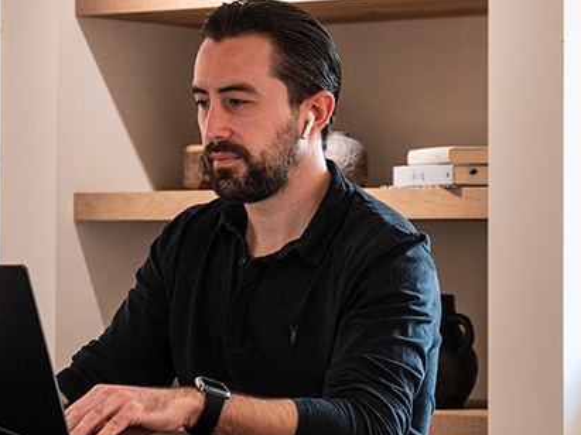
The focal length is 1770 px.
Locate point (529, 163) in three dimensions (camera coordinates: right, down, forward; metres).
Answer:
(0.47, -0.11, 3.52)

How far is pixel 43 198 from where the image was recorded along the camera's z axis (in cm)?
417

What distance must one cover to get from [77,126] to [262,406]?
206cm

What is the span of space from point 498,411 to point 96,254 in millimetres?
1151

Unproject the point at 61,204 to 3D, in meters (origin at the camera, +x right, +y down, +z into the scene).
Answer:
(-0.54, -0.03, 4.16)

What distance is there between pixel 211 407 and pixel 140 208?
190 cm

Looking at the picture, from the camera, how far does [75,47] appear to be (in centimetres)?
419

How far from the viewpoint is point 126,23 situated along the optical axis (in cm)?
432

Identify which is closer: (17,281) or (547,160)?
(17,281)

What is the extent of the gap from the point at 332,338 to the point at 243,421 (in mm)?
313

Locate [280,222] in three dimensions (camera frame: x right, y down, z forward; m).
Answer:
(-0.02, 0.01, 2.68)

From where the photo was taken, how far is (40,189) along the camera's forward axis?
4171mm

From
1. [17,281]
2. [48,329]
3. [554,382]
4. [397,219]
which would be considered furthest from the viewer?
[48,329]

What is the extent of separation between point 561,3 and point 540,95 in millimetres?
183

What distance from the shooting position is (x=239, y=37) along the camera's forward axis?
8.97 ft

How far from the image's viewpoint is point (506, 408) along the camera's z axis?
3.56 metres

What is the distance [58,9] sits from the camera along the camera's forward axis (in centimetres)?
415

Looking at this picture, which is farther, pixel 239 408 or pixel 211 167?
pixel 211 167

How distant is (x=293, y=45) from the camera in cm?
275

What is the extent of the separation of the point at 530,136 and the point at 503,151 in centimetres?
7

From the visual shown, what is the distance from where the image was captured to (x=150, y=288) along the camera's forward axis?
2.80 meters

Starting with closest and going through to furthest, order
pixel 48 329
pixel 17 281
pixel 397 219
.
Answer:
pixel 17 281 → pixel 397 219 → pixel 48 329

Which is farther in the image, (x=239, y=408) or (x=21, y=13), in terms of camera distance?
(x=21, y=13)
